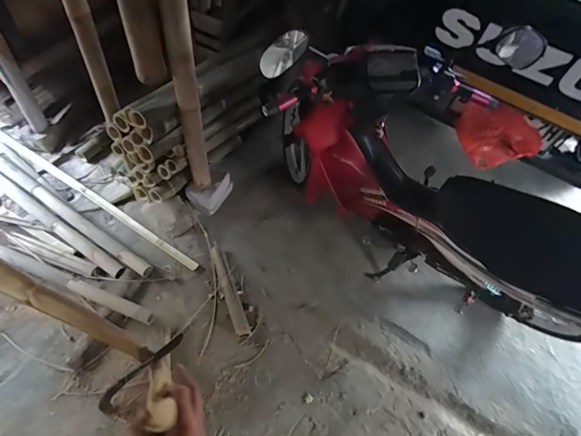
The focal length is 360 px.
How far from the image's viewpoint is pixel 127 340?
1092 mm

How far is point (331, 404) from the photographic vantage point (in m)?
1.403

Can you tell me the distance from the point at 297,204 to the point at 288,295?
42.7 cm

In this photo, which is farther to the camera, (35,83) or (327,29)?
(327,29)

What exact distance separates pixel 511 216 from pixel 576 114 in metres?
0.561

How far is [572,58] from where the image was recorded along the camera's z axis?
1.328m

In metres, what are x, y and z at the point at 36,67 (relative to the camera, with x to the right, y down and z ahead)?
(-1.240, -0.733, 1.730)

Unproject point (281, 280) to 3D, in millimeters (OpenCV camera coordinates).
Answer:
(-44, 285, 1615)

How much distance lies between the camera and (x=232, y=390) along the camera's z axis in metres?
1.382

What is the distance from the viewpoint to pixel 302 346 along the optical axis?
1500mm

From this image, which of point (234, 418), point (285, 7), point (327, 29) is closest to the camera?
point (234, 418)

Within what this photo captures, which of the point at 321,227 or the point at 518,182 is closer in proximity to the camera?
the point at 321,227

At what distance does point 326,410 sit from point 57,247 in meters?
1.465

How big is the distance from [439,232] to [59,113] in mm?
2019

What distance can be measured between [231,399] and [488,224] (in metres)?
1.149

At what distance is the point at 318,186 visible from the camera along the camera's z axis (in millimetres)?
1669

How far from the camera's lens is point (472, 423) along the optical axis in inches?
58.21

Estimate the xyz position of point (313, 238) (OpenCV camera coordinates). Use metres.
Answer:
(0.106, 0.094, 1.657)

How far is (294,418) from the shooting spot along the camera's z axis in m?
1.353

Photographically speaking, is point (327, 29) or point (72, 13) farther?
point (327, 29)

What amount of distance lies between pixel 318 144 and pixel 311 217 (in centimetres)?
51.6

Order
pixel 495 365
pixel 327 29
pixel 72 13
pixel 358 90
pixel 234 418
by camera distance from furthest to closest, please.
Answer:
pixel 327 29
pixel 495 365
pixel 234 418
pixel 72 13
pixel 358 90

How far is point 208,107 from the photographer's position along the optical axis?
1.632 metres
